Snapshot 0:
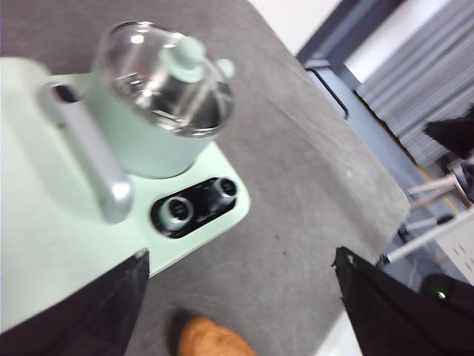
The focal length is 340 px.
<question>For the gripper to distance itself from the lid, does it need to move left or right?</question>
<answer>right</answer>
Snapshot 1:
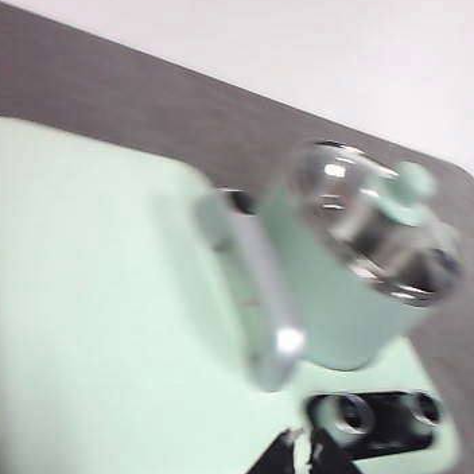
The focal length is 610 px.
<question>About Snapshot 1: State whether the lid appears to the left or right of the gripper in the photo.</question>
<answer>right</answer>
